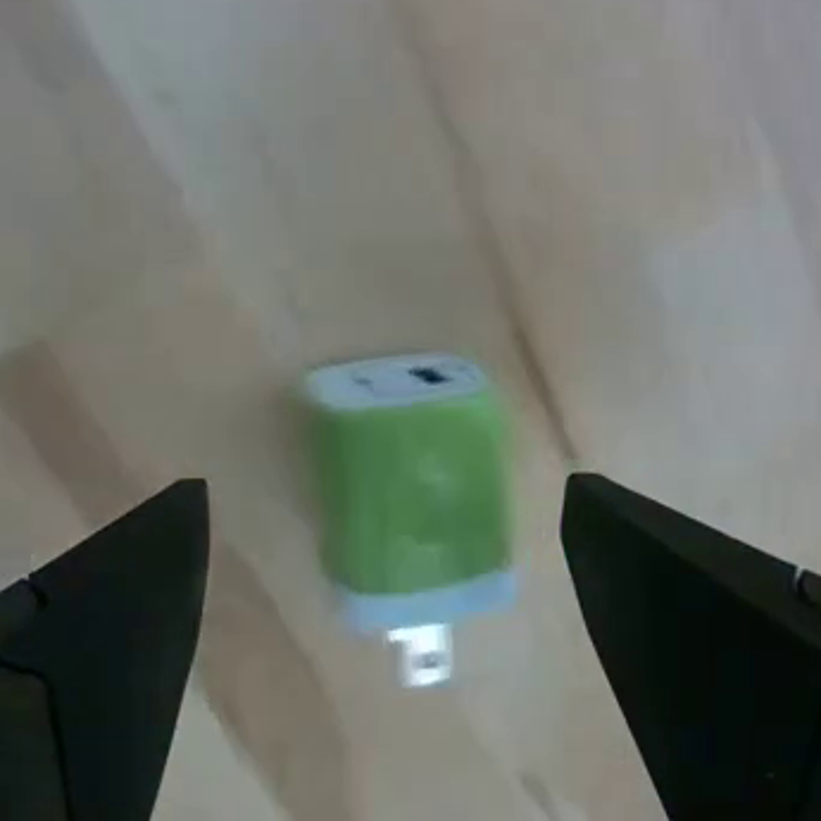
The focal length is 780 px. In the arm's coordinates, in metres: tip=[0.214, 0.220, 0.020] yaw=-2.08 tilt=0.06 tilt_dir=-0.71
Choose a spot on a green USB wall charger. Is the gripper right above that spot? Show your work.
Green USB wall charger: pixel (412, 443)
Going straight down, the gripper lands at: (402, 497)
Gap right in the image ≈ 0.001 m
Gap up in the image ≈ 0.009 m
Image right, in the arm's axes = (cos(yaw), sin(yaw)) = (cos(-2.08), sin(-2.08)) = (-0.487, -0.873)
Image up, in the arm's axes = (-sin(yaw), cos(yaw)) = (0.873, -0.487)
Move = gap right × image right + gap up × image up = 0.001 × (-0.487, -0.873) + 0.009 × (0.873, -0.487) = (0.007, -0.005) m
Goal = tip + move = (0.214, 0.220) + (0.007, -0.005) = (0.221, 0.215) m
Distance to move = √(0.007² + (-0.005)²) = 0.009 m
Lined up (within 0.02 m)? 0.009 < 0.02, so yes
